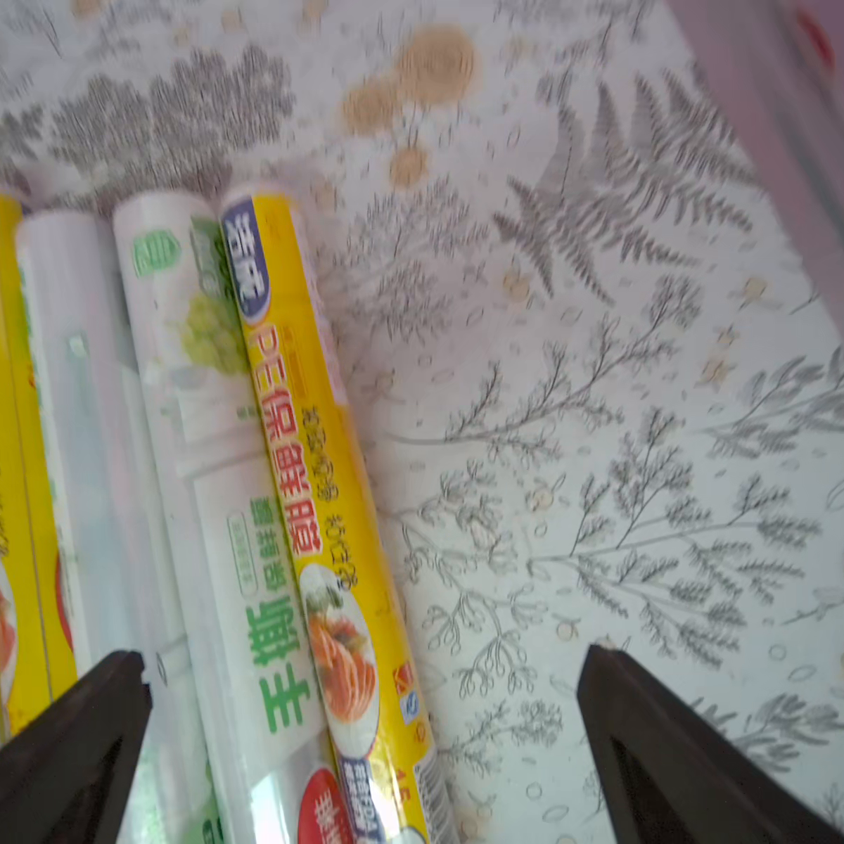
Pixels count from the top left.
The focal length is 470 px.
1. How far is the white plastic wrap roll located at x=99, y=458 from the end of the gripper fingers, in millimetres? Roughly is fine. Write numbers in words.
One hundred fifty-eight millimetres
